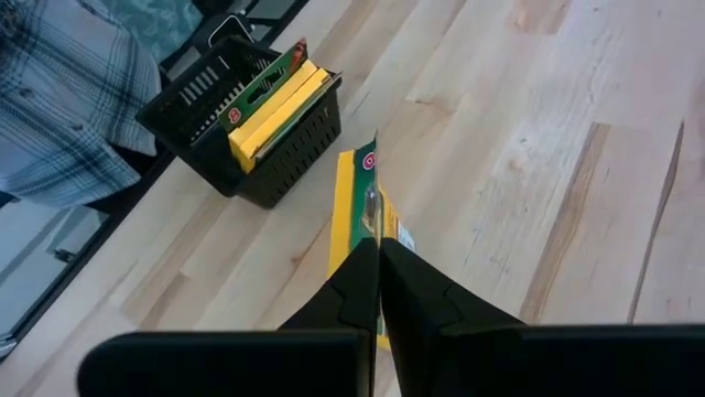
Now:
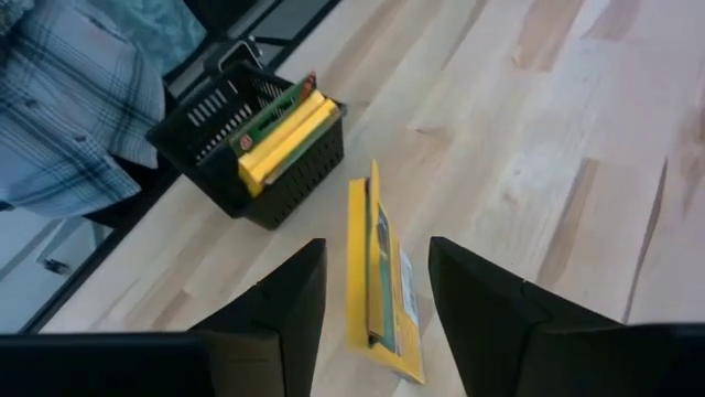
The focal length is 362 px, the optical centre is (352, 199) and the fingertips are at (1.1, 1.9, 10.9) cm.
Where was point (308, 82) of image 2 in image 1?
[298, 50]
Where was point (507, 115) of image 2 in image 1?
[511, 81]
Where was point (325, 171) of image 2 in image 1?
[321, 146]
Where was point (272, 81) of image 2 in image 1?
[264, 54]
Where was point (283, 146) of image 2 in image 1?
[273, 118]
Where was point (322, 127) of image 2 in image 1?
[313, 97]
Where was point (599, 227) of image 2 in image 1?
[611, 194]
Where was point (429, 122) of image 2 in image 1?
[429, 93]
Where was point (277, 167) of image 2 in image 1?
[267, 140]
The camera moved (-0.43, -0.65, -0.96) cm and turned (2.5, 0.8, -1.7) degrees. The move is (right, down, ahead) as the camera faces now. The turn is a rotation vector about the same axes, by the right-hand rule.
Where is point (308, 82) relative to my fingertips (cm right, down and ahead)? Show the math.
Same point in image 1: (298, 50)
Lens distortion: small
Without the rotation = (298, 50) rotated by (-2.5, -0.8, 1.7) degrees = (298, 66)
Parallax in y = 66 - 82 = -16 px
Pixels from centre = 66 - 199 = -133 px
Depth = (focal length * move down - pixels from centre * move ahead) / parallax = (362 * (-0.65) - (-133) * (-0.96)) / (-16) = (-235.3 - 127.68) / (-16) = -362.98 / (-16) = 22.7 cm
Right of the camera = (x - centre x) * depth / focal length = (308 - 352) * 22.7 / 362 = -2.8 cm
Down from the camera = (y - centre y) * depth / focal length = (82 - 199) * 22.7 / 362 = -7.3 cm
Offset = (right, down, depth) - fingertips = (-2.8, -7.3, 22.7) - (1.1, 1.9, 10.9) = (-3.9, -9.2, 11.8) cm
Would closing now pinch that exact spot? no
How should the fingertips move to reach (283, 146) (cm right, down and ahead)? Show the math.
Same point in image 1: (273, 118)
Lens distortion: small
Without the rotation = (273, 118) rotated by (-2.5, -0.8, 1.7) degrees = (271, 132)
Parallax in y = 132 - 146 = -14 px
Pixels from centre = 132 - 199 = -67 px
Depth = (focal length * move down - pixels from centre * move ahead) / parallax = (362 * (-0.65) - (-67) * (-0.96)) / (-14) = (-235.3 - 64.32) / (-14) = -299.62 / (-14) = 21.4 cm
Right of the camera = (x - centre x) * depth / focal length = (283 - 352) * 21.4 / 362 = -4.1 cm
Down from the camera = (y - centre y) * depth / focal length = (146 - 199) * 21.4 / 362 = -3.1 cm
Offset = (right, down, depth) - fingertips = (-4.1, -3.1, 21.4) - (1.1, 1.9, 10.9) = (-5.2, -5.0, 10.5) cm
Would closing now pinch that exact spot? no
